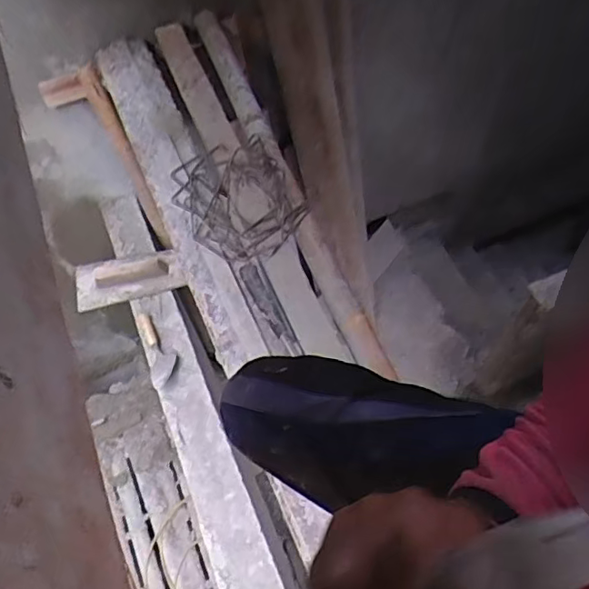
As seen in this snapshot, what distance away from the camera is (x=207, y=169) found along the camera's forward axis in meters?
1.23

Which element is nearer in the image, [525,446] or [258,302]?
[525,446]

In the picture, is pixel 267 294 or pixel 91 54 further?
pixel 91 54

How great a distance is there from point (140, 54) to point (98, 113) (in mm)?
252

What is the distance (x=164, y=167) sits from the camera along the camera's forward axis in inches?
47.91

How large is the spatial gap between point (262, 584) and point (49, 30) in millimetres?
1374

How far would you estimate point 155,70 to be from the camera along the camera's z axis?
52.31 inches

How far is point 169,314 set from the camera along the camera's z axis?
1.68 m

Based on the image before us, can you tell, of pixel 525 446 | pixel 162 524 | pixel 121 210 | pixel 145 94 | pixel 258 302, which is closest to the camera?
pixel 525 446

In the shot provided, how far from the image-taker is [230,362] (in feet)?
3.38

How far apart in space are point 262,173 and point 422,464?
0.84 meters

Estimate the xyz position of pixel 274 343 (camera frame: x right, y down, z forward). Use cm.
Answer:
(-3.6, 8.9, 103.1)

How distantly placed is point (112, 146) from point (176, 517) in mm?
1340

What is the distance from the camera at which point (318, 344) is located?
3.429 feet

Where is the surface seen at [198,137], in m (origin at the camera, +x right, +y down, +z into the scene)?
(-0.215, -0.351, 1.256)

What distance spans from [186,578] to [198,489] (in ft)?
2.45

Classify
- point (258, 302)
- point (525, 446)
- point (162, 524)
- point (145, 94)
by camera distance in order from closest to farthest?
point (525, 446), point (258, 302), point (145, 94), point (162, 524)

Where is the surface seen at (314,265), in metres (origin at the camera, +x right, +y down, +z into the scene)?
(0.040, -0.056, 1.104)

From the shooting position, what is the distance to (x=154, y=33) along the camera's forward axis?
4.537 ft

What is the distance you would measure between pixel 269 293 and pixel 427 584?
2.854 ft

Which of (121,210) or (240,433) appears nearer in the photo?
(240,433)

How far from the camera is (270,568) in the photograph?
1333mm

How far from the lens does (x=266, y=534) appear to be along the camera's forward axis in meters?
1.37
